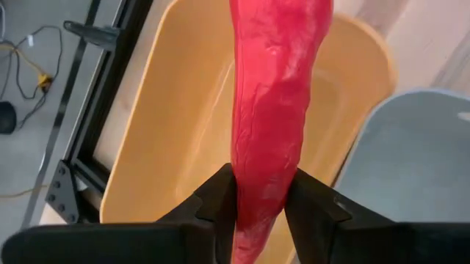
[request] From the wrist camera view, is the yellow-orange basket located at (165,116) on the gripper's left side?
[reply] yes
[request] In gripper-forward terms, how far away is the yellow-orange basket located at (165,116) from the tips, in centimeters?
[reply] approximately 8.7 centimeters
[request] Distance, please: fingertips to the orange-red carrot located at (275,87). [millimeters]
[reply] approximately 52 millimeters
